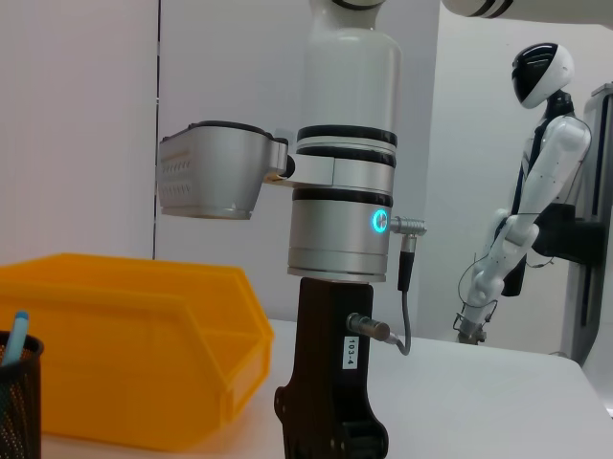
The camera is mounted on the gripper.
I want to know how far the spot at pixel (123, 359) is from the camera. 42 centimeters
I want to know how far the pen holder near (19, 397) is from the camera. 31 centimeters
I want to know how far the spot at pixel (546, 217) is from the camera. 200 centimeters
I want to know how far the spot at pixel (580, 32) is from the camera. 224 centimeters
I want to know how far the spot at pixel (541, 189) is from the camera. 182 centimeters
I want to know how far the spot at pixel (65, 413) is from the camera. 44 centimeters
